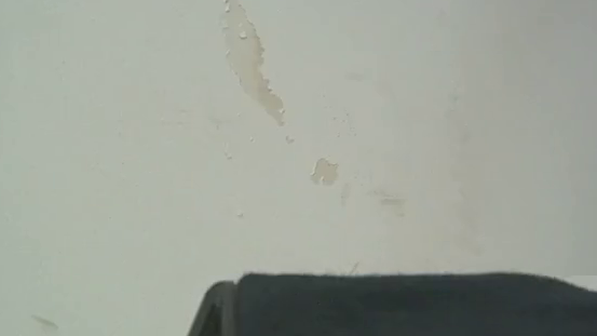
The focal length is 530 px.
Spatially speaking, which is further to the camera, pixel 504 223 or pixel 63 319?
pixel 504 223

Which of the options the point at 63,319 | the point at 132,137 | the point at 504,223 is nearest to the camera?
the point at 63,319

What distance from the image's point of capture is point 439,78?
1.167 ft

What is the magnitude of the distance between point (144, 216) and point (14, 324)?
0.289 ft

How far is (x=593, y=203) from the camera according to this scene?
1.195 feet

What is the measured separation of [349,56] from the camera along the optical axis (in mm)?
342

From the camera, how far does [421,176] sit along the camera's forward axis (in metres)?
0.337

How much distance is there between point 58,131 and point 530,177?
293mm

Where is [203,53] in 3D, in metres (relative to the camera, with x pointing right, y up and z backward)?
(-0.057, 0.068, -0.321)

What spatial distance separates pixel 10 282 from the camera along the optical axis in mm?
262

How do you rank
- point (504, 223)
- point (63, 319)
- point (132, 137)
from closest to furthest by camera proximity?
point (63, 319) → point (132, 137) → point (504, 223)

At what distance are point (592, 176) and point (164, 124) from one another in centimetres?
28.2

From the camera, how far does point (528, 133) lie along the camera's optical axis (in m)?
0.360

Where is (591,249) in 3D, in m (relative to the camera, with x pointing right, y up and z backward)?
(0.194, -0.054, -0.361)

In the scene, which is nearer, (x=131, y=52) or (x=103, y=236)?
(x=103, y=236)

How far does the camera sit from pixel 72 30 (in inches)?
12.96

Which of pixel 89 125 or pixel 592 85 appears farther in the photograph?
pixel 592 85

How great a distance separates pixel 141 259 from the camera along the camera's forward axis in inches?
11.11

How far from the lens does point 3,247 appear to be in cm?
26.3

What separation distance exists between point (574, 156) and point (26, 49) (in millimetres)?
355

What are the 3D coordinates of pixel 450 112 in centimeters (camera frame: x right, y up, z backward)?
(9.6, 3.4, -35.1)

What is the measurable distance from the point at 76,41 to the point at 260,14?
116 mm

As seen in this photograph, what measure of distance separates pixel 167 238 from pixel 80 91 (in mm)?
106
